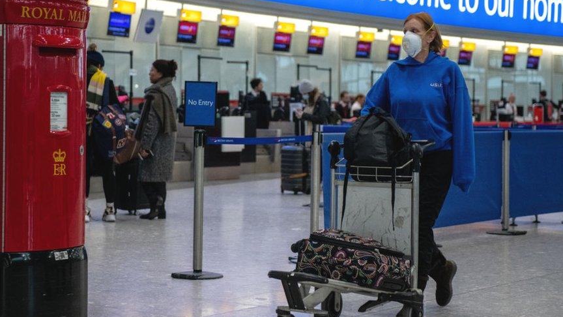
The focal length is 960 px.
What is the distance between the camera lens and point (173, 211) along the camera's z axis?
1177 centimetres

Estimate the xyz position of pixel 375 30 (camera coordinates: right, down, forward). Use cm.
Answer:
(277, -379, 2855)

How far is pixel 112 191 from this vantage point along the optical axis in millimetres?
10677

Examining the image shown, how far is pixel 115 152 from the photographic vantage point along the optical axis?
10.5 metres

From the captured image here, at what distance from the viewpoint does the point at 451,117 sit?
566 cm

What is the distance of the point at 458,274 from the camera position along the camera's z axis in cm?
733

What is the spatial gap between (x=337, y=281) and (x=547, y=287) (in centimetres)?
227

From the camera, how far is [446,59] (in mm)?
5739

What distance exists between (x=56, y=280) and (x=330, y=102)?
65.9 ft

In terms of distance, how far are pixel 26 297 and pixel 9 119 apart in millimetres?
956

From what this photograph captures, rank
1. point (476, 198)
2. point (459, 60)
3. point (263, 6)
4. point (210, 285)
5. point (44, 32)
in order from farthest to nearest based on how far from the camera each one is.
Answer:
point (459, 60)
point (263, 6)
point (476, 198)
point (210, 285)
point (44, 32)

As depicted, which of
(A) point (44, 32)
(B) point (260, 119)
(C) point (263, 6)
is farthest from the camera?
(B) point (260, 119)

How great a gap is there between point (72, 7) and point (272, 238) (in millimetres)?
4560

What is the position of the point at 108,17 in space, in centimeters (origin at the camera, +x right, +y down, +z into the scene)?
(-379, -309, 2108)

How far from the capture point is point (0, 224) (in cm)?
518

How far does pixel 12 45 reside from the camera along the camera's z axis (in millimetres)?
5134

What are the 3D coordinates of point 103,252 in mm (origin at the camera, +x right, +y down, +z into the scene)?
(-1535, 808, 8308)

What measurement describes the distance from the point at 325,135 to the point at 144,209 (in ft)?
15.8

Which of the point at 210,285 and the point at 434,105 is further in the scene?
the point at 210,285

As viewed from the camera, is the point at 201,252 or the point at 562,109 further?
the point at 562,109

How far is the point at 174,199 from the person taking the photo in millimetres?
13201

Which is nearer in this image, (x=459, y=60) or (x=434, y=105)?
(x=434, y=105)

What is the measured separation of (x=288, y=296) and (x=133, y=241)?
13.9 ft
